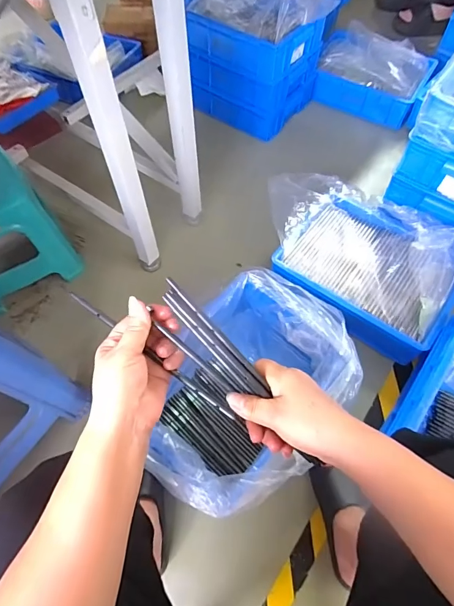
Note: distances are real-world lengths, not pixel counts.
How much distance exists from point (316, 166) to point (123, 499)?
1.227 m

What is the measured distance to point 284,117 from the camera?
53.96 inches

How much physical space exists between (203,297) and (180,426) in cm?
35.4

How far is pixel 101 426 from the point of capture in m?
0.328

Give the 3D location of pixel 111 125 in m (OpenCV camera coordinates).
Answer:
(-0.208, -0.318, 0.686)

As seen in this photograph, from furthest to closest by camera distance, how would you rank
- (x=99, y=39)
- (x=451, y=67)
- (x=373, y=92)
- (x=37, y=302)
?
1. (x=373, y=92)
2. (x=37, y=302)
3. (x=451, y=67)
4. (x=99, y=39)

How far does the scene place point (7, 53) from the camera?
1322 mm

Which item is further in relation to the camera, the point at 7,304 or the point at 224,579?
the point at 7,304

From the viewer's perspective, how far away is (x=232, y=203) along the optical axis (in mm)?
1109

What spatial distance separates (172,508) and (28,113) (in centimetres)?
115.5

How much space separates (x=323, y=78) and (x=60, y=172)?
3.259ft

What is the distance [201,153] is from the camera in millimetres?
1115

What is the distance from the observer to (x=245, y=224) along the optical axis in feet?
3.597

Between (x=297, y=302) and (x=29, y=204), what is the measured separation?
2.076ft

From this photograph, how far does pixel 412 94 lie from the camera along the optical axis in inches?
53.68

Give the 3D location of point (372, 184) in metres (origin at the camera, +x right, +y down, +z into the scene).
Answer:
(0.479, -0.389, 1.259)

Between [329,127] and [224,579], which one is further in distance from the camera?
[329,127]

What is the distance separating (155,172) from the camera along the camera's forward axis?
1055mm

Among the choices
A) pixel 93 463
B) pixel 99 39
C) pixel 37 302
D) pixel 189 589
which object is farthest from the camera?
pixel 37 302

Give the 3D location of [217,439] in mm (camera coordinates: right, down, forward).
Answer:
(-20, 289, 809)

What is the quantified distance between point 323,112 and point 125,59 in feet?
2.445

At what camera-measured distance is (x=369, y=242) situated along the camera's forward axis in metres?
1.003
